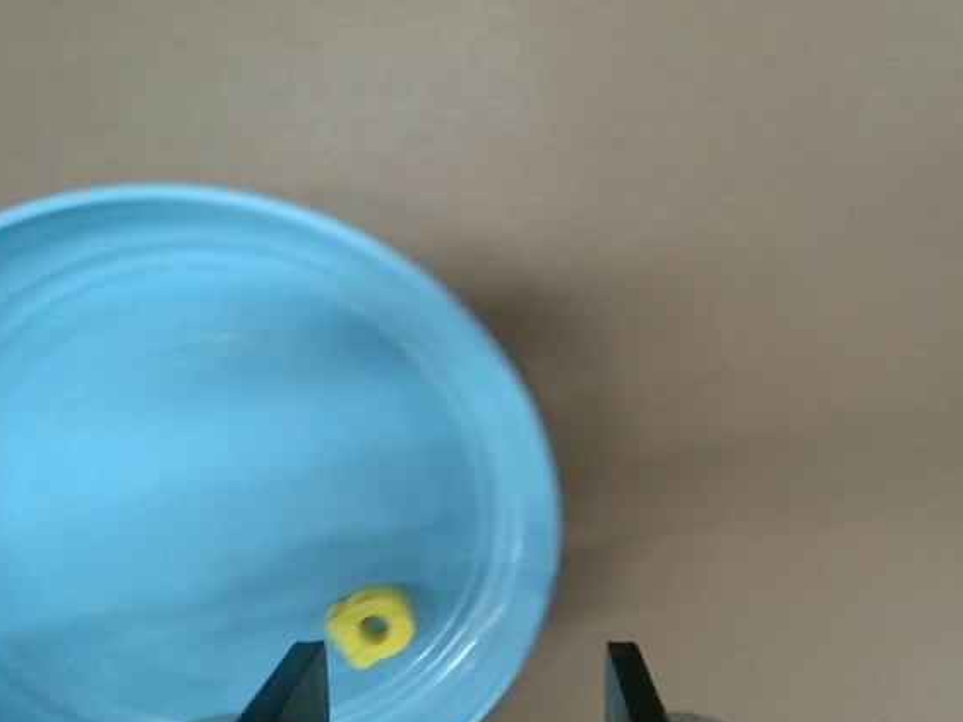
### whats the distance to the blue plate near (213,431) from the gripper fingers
10.0 cm

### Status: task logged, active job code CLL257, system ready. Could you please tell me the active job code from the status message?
It's CLL257.

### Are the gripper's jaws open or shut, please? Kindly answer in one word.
Open

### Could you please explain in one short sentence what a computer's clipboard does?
It temporarily holds copied or cut content so that you can paste it elsewhere.

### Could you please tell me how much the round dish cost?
I'm sorry, but the photo can't show what the dish cost.

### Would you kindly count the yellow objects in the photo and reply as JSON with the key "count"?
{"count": 1}

